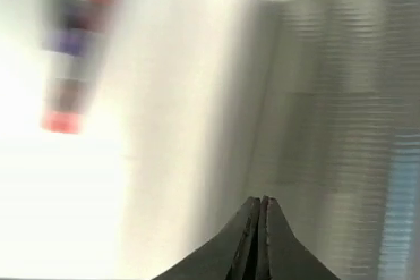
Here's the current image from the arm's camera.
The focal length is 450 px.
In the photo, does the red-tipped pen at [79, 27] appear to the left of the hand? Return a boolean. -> true
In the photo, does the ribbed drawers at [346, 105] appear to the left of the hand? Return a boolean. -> false
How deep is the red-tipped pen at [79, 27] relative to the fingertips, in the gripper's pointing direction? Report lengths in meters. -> 0.127 meters
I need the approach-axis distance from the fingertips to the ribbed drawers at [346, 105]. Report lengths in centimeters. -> 14.1 centimeters
